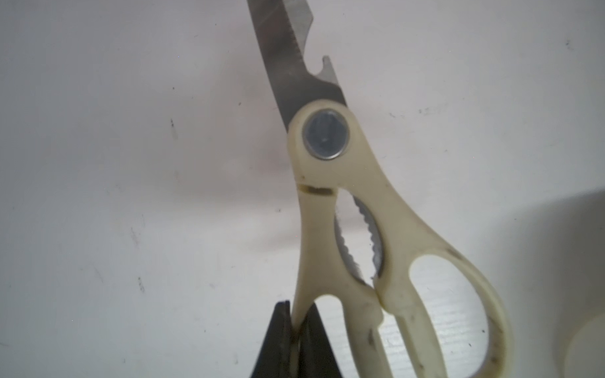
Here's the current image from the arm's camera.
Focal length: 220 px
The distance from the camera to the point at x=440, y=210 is 15 centimeters.
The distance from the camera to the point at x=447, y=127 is 15 centimeters.
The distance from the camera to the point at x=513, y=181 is 15 centimeters.
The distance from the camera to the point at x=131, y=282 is 17 centimeters.
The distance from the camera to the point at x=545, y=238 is 15 centimeters.
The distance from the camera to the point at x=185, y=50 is 16 centimeters.
